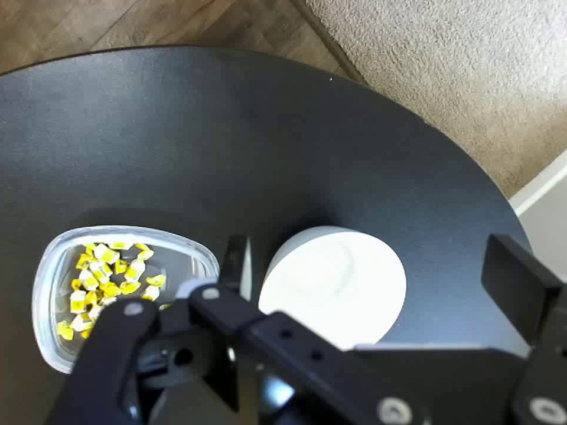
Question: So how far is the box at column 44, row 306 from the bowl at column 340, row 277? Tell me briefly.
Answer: Best guess: 320 mm.

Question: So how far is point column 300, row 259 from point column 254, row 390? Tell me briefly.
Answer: Best guess: 406 mm.

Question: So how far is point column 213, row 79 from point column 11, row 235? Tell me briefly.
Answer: Best guess: 249 mm.

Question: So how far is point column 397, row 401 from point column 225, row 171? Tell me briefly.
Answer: Best guess: 387 mm.

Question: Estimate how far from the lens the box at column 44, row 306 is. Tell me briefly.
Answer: 426 mm or so.

